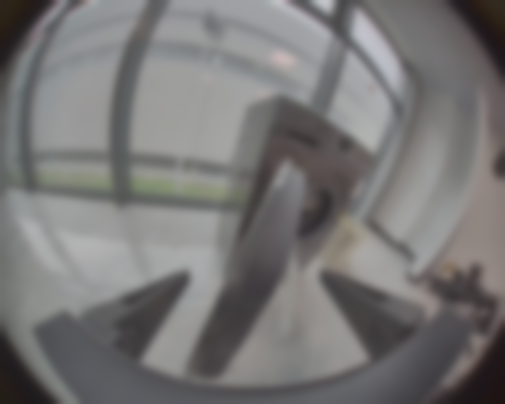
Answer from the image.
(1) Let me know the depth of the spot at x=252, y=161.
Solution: Approx. 429 mm.
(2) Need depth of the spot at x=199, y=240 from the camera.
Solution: Approx. 875 mm.
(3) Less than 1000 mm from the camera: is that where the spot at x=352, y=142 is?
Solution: Yes.
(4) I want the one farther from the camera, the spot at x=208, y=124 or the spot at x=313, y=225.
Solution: The spot at x=208, y=124.
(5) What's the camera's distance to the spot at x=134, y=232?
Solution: Approx. 727 mm.
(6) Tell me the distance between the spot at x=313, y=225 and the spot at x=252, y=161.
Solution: Approx. 487 mm.
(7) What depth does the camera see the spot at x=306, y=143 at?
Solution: Approx. 384 mm.
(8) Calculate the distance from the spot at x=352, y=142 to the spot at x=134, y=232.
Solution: Approx. 1261 mm.
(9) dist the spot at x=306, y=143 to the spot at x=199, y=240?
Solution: Approx. 838 mm.
